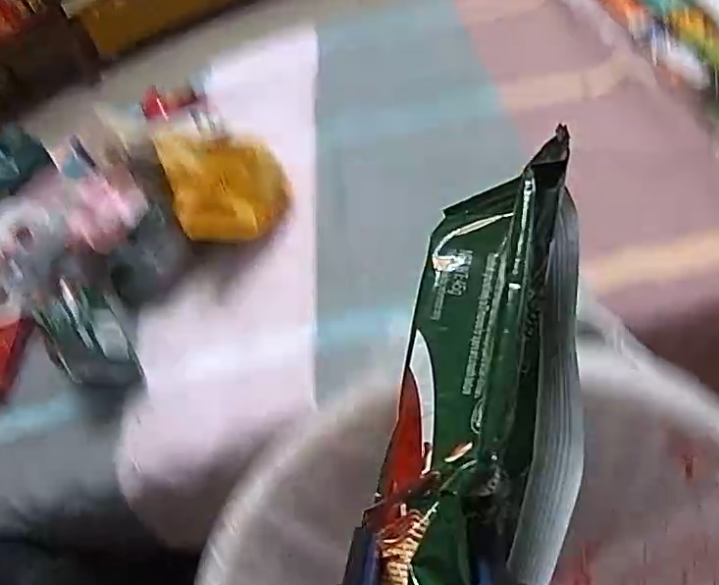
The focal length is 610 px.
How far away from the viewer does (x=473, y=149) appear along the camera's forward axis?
0.43 meters

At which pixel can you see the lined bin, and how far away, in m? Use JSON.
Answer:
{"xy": [686, 444], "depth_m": 0.254}

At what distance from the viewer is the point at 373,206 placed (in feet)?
1.38

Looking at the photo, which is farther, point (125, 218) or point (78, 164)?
point (78, 164)

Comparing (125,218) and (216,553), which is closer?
(216,553)

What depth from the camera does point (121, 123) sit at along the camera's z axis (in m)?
0.52

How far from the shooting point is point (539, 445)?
0.421 ft

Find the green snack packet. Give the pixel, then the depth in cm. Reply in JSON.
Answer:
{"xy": [489, 385], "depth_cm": 12.1}

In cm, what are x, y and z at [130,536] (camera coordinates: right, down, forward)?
(-15.3, 15.1, 34.9)

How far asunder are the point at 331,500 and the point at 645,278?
21.2 centimetres

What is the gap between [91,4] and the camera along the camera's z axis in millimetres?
2129

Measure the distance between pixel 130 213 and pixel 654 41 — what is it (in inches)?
17.49

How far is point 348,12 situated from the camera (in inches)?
78.73

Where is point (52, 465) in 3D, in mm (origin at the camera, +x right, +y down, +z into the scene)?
(-210, 106, 357)

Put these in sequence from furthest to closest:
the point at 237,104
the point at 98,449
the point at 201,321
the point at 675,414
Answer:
the point at 237,104 → the point at 201,321 → the point at 98,449 → the point at 675,414

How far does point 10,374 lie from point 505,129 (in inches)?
16.78

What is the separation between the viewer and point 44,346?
445 millimetres

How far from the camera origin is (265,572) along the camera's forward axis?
0.28 meters

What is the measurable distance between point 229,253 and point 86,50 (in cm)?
238.7
